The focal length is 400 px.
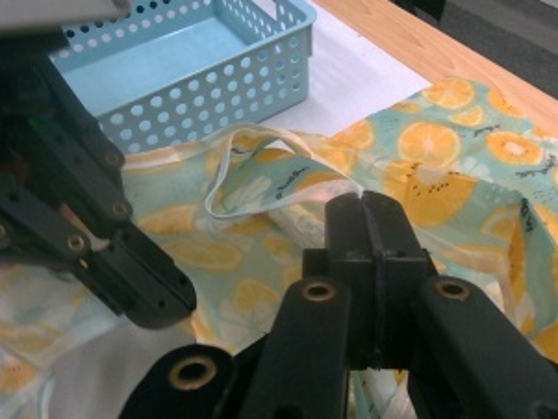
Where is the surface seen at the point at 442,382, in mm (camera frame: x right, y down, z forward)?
(28, 29, 65)

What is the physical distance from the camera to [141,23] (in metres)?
0.453

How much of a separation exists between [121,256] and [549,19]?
179.9cm

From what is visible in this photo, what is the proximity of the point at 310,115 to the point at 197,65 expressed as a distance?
14.6cm

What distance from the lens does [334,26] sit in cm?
44.8

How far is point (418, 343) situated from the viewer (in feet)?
0.245

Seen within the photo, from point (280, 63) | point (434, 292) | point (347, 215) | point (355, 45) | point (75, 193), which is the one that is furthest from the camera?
point (355, 45)

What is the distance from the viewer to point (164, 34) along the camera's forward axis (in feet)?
1.542

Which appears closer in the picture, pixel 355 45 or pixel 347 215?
pixel 347 215

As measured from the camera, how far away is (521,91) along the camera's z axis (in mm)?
384

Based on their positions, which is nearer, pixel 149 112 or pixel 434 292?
pixel 434 292

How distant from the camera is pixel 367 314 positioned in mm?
80

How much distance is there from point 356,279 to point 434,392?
25mm

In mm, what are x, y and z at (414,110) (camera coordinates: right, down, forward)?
(124, -91, 355)

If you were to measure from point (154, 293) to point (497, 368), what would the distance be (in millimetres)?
126

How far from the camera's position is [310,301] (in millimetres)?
69

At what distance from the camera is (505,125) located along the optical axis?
1.107ft

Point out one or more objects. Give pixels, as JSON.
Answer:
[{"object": "white strap", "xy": [238, 167]}]
